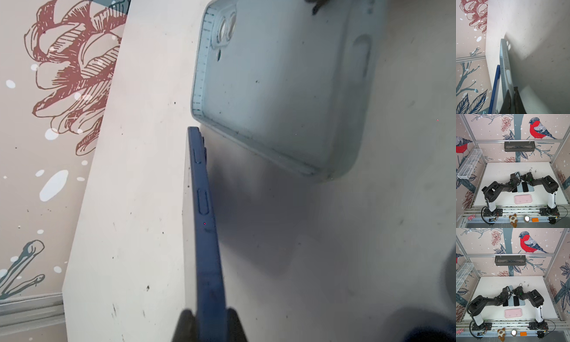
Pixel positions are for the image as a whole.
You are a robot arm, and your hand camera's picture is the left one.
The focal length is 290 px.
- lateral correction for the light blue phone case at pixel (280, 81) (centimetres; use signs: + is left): -4.1
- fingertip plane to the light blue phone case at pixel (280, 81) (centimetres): 9.4
